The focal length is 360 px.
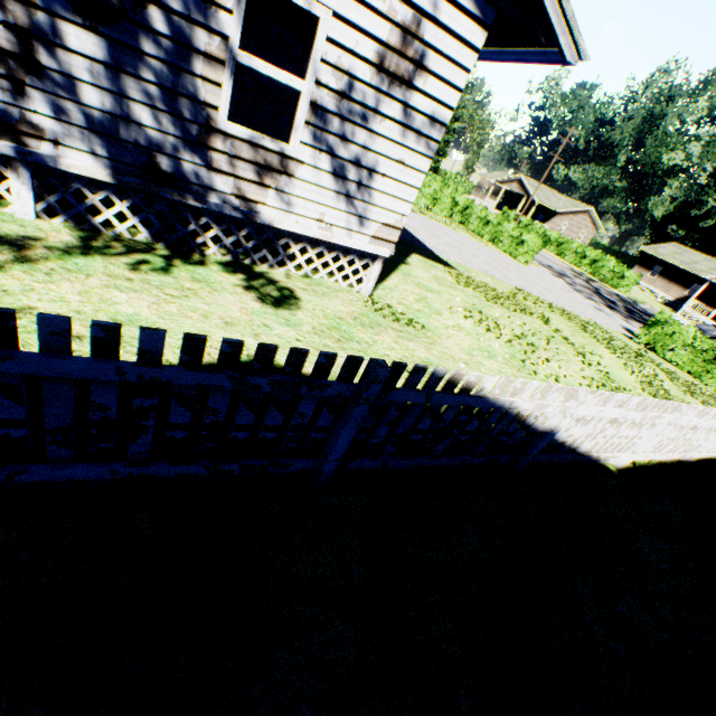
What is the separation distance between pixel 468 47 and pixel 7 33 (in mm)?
5245

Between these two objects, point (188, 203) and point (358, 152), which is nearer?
point (188, 203)

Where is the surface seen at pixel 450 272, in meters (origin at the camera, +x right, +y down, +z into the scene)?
(2.55, -2.37, 9.91)

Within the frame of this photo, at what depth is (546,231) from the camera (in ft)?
142

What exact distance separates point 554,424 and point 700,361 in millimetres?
19612

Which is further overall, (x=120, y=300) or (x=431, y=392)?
(x=120, y=300)

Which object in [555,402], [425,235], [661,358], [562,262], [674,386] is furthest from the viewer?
[562,262]

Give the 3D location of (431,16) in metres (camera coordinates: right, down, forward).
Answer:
(0.93, -4.34, 4.54)

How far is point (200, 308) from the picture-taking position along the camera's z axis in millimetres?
4309

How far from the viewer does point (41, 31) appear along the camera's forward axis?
3.59 metres

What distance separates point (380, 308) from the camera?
6.57m

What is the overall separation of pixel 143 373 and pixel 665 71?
4381 inches

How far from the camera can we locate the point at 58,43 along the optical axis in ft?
12.0

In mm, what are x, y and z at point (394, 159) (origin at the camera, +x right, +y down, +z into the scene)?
(557, -3042, 5484)

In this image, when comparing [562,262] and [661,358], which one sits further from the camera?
[562,262]

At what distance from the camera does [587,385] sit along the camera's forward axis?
800 cm

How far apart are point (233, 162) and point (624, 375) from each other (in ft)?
33.8

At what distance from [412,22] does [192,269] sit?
4256mm

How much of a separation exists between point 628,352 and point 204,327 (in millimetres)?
11614

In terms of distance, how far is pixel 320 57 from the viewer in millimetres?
4422

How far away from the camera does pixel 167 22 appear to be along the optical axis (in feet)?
12.6

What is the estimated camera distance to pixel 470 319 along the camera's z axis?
7328 mm

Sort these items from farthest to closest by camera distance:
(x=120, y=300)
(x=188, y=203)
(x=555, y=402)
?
(x=188, y=203) → (x=120, y=300) → (x=555, y=402)
